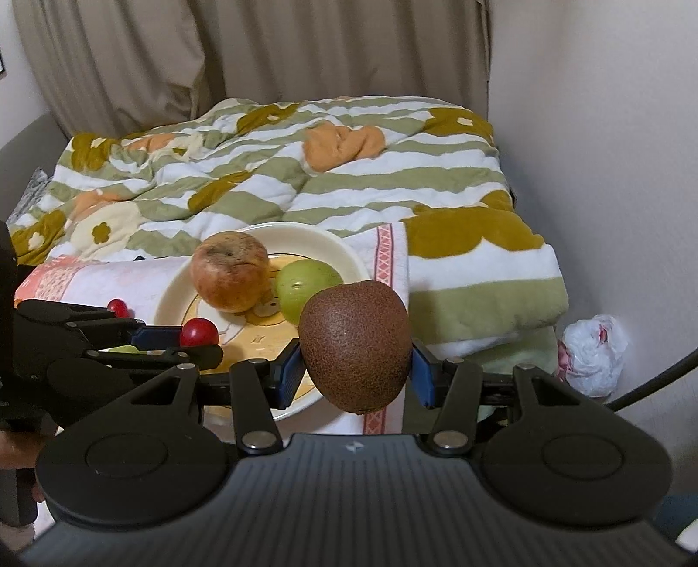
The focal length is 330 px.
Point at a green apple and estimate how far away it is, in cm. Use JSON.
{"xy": [301, 278], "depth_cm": 24.4}
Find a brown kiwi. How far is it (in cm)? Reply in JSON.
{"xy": [354, 337], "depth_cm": 11.6}
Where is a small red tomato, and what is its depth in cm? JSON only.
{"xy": [197, 331], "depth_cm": 21.7}
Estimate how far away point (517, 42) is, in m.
0.694
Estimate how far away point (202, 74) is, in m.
1.048
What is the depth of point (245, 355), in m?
0.256
